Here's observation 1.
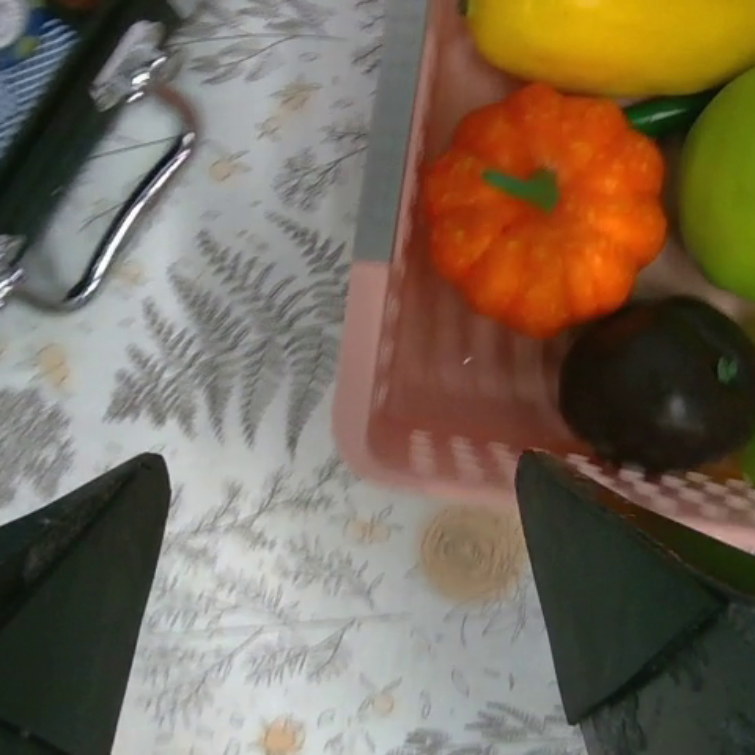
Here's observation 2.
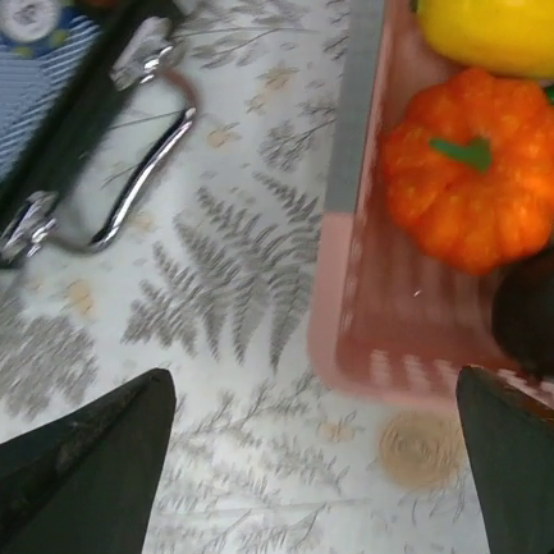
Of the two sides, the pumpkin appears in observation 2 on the right.
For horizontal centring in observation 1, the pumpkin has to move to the left.
